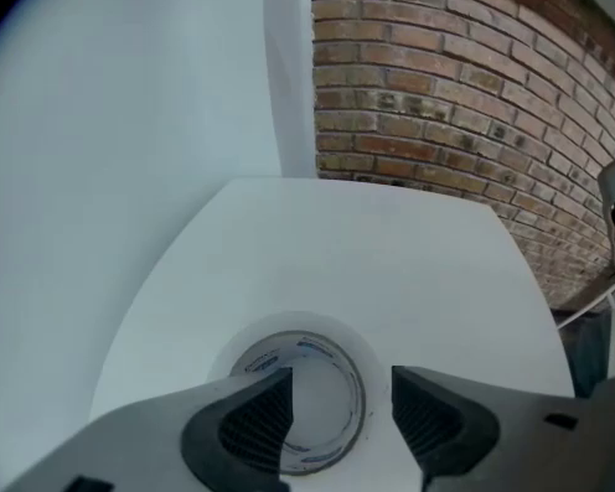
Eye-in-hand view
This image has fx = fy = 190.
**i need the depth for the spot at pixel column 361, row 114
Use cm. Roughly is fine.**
47 centimeters

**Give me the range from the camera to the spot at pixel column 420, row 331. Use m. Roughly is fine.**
0.16 meters

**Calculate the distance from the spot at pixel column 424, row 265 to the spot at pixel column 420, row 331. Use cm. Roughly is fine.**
10 centimeters

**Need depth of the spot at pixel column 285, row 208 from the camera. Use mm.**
345 millimeters

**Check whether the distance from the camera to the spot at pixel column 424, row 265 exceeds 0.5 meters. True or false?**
False

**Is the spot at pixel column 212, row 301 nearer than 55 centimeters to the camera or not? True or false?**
True

